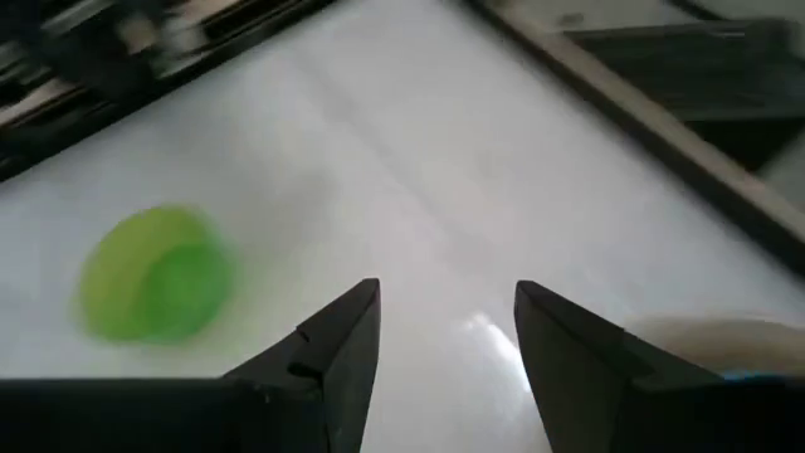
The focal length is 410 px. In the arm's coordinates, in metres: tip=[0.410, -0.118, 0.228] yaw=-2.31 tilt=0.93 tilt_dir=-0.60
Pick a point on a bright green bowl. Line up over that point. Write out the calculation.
Bright green bowl: at (155, 287)
Going straight down, the gripper lands at: (475, 408)
Offset right in the image ≈ -0.275 m
Offset up in the image ≈ 0.105 m
Image right, in the arm's axes = (cos(yaw), sin(yaw)) = (cos(-2.31), sin(-2.31)) = (-0.674, -0.739)
Image up, in the arm's axes = (-sin(yaw), cos(yaw)) = (0.739, -0.674)
Move = offset right × image right + offset up × image up = -0.275 × (-0.674, -0.739) + 0.105 × (0.739, -0.674) = (0.263, 0.132) m
Target = tip + move = (0.410, -0.118) + (0.263, 0.132) = (0.673, 0.014) m
Length of the move = √(0.263² + 0.132²) = 0.294 m
Already lined up (within 0.02 m)? 0.294 ≥ 0.02, so no
